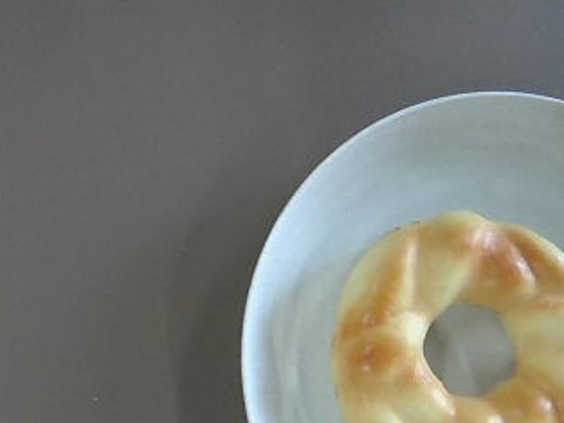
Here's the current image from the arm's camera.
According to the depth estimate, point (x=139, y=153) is 32.4 cm from the camera.
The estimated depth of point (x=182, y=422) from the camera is 31.0 cm.
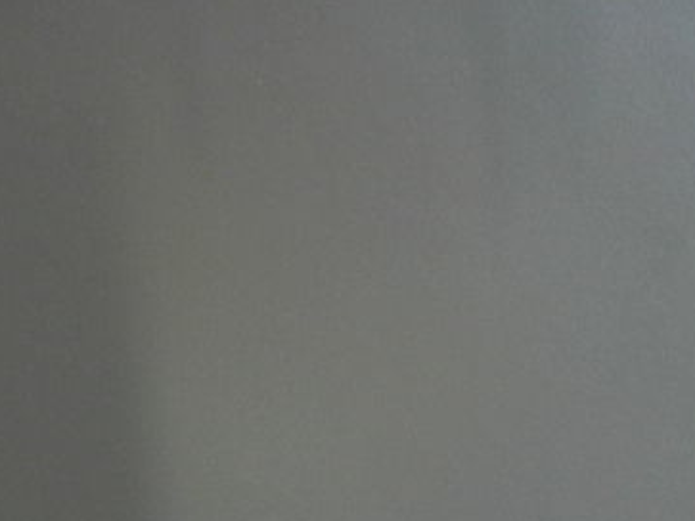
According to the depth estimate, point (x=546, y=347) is 31.1 cm from the camera.
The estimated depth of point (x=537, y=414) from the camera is 31.4 cm.
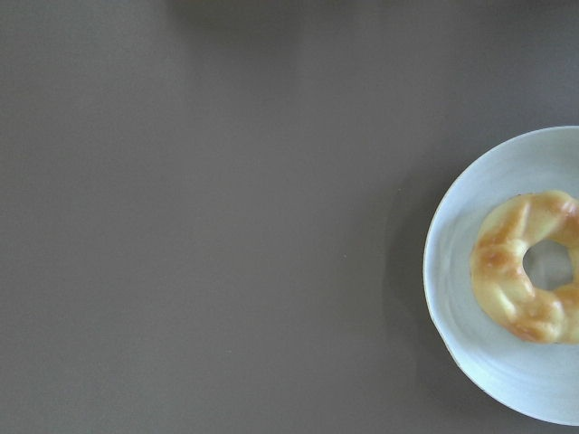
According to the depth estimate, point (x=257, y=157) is 32.2 cm from the camera.
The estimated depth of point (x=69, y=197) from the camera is 33.0 cm.
